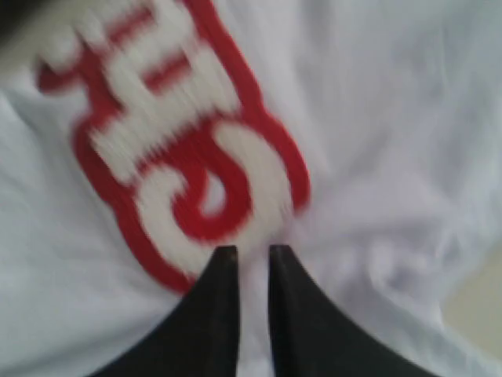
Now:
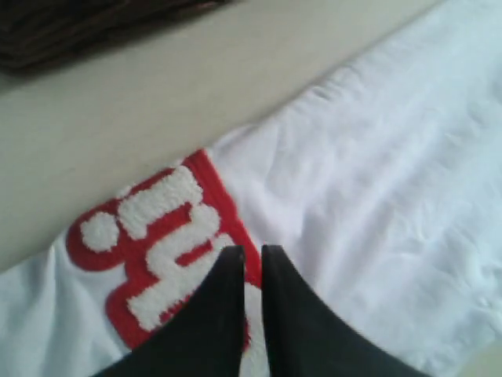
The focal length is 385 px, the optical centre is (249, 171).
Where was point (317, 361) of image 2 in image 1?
on the gripper
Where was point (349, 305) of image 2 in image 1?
[384, 241]
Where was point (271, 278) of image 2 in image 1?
on the gripper
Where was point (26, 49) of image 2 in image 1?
out of view
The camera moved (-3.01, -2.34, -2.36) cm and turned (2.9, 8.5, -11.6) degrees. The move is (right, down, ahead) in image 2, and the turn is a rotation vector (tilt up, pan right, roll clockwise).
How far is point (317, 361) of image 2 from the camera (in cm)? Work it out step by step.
Match in image 1: it moves with the camera, so can't triangulate
Depth ~ 6.2 cm
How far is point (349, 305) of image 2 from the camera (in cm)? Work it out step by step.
Match in image 1: (384, 241)
Lens distortion: small
Corrected for the turn = (384, 241) rotated by (-2.9, -8.5, 11.6) degrees = (306, 278)
Parallax in x = 306 - 349 = -43 px
Pixels from centre = 306 - 249 = 57 px
Depth = (focal length * move right - pixels from centre * move ahead) / parallax = (385 * (-3.01) - 57 * (-2.36)) / (-43) = (-1158.85 - (-134.52)) / (-43) = -1024.33 / (-43) = 23.8 cm
